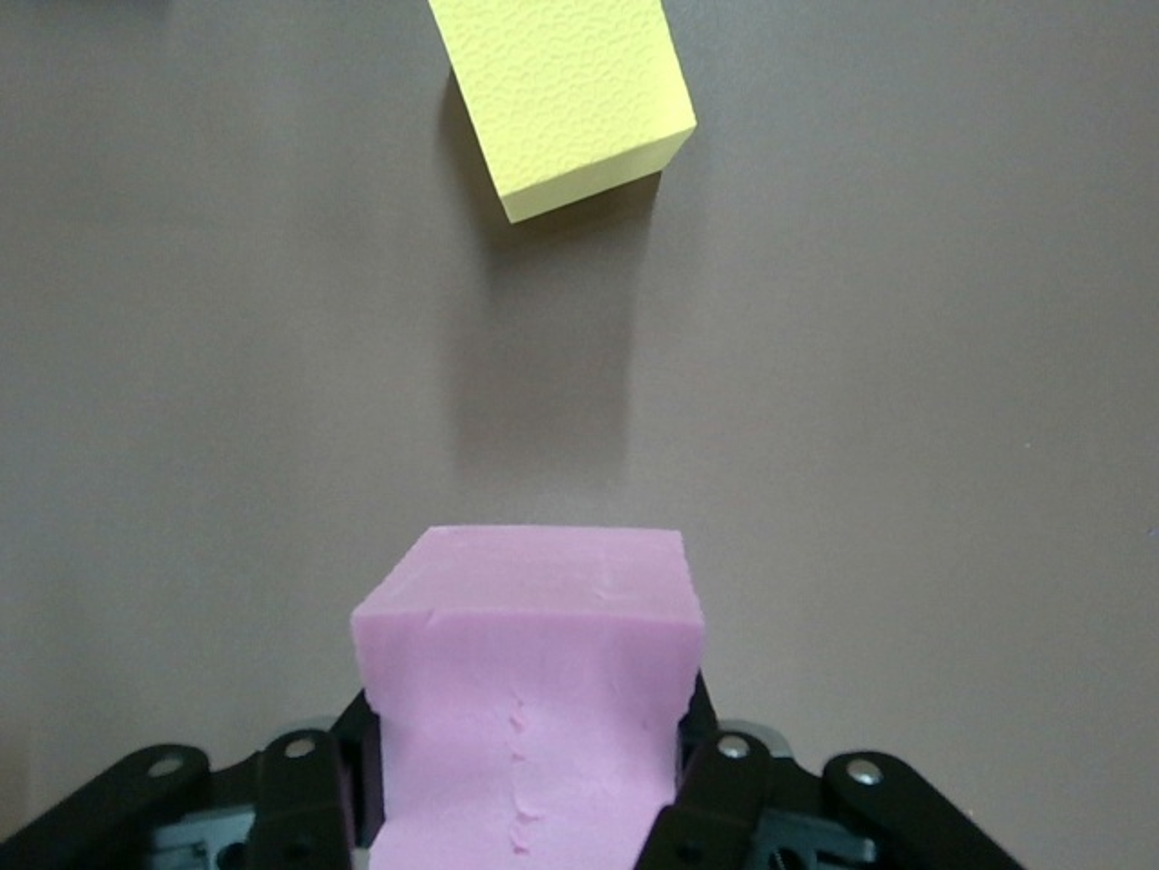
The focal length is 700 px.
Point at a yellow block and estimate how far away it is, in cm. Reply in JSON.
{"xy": [573, 89], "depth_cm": 19.5}
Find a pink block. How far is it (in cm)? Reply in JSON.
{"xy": [529, 653], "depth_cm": 12.2}
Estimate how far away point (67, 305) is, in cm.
25.8
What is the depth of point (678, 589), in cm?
13.6
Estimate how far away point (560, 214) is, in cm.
26.0
